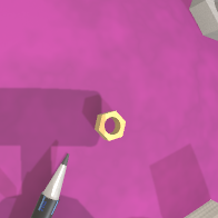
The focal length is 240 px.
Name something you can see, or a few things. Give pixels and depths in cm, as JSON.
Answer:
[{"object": "nut", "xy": [117, 126], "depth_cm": 12.0}]

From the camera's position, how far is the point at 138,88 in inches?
5.08

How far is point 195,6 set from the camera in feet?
0.464

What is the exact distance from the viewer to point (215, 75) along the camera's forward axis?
0.500 feet

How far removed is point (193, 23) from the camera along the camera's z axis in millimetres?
148

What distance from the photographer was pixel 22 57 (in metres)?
0.107

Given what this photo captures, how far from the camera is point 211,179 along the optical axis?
0.150 metres

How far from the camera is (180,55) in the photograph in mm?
141

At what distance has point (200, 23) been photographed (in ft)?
0.480
